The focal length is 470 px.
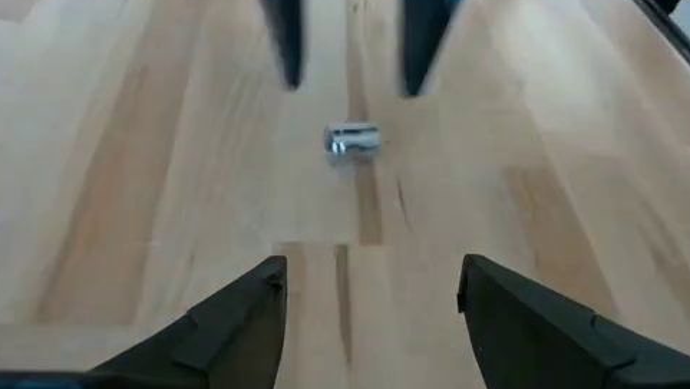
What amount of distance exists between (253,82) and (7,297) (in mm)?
138

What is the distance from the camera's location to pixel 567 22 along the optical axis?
12.90 inches

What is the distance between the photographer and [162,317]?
150mm

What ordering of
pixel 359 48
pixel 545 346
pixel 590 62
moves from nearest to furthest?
1. pixel 545 346
2. pixel 359 48
3. pixel 590 62

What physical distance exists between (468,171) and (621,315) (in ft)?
0.276

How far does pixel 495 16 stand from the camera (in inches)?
12.43

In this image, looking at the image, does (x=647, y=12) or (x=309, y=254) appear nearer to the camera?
(x=309, y=254)

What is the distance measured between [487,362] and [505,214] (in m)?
0.121

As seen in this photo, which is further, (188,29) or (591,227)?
(188,29)

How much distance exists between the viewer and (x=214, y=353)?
0.200 ft

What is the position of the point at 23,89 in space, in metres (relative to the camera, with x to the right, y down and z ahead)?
(-0.143, -0.047, 0.204)

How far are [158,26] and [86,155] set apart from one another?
9.8 cm

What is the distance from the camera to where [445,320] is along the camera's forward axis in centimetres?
16.6

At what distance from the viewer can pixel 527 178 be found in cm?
21.9

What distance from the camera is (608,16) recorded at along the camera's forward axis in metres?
0.343

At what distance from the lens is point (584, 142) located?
0.244 meters

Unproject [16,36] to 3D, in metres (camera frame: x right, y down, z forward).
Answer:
(-0.162, -0.078, 0.225)

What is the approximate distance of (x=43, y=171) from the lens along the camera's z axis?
0.178 m

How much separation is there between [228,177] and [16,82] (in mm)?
110

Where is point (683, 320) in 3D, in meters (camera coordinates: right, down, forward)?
(0.133, 0.050, 0.182)

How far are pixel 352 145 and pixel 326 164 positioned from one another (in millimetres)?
15

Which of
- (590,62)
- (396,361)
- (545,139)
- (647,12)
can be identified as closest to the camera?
(396,361)
